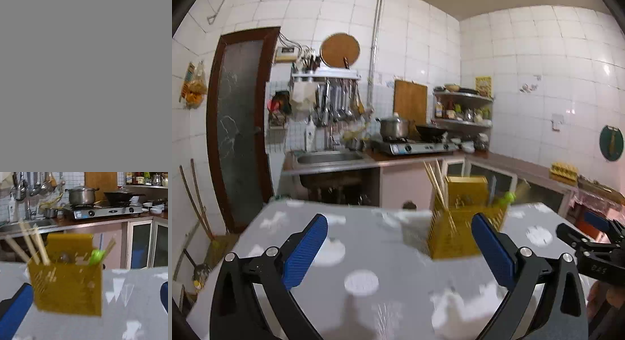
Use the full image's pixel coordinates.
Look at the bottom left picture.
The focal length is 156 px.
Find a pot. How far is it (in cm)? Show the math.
Pixel: (83, 196)
Edge pixels: (68, 196), (95, 196)
Span in pixels = 95 - 68 = 27 px
Physical span ~ 23.9 cm
Depth = focal length * physical span / span in pixels = 156 * 23.9 / 27 = 138.1 cm
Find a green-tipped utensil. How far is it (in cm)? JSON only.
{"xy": [97, 256], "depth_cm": 26.4}
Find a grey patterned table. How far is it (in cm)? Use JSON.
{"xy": [146, 314], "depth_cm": 30.6}
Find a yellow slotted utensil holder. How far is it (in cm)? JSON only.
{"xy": [68, 286], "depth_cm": 29.5}
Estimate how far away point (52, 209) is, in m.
1.473
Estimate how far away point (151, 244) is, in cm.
157.9
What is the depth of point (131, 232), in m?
1.432
